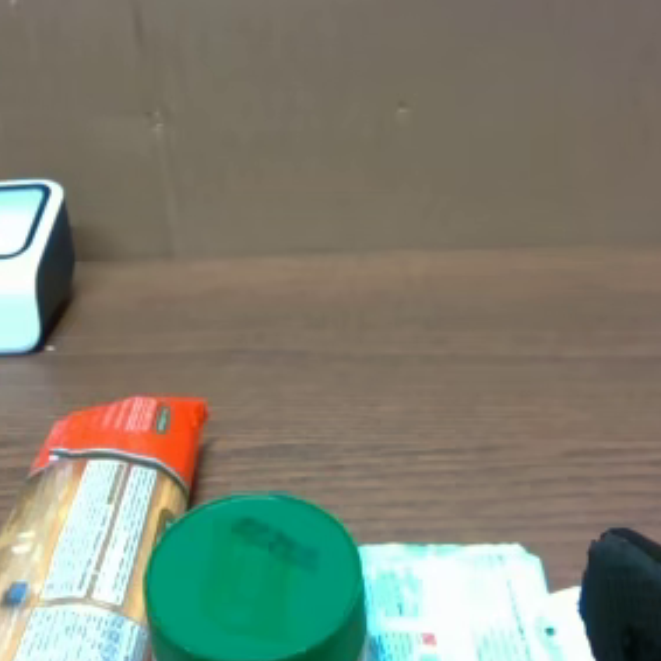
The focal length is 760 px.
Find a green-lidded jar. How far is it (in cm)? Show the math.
Location: (255, 594)
Endpoints: (145, 601), (365, 601)
Size in pixels = 365 - 145 = 220 px
Real size: about 6.2 cm
Distance = focal length * real size / size in pixels = 760 * 6.2 / 220 = 21.4 cm
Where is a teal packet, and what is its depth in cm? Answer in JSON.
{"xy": [465, 617], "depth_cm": 26.4}
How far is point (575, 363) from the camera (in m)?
0.45
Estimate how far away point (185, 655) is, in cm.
20.1
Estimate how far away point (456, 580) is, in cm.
27.8
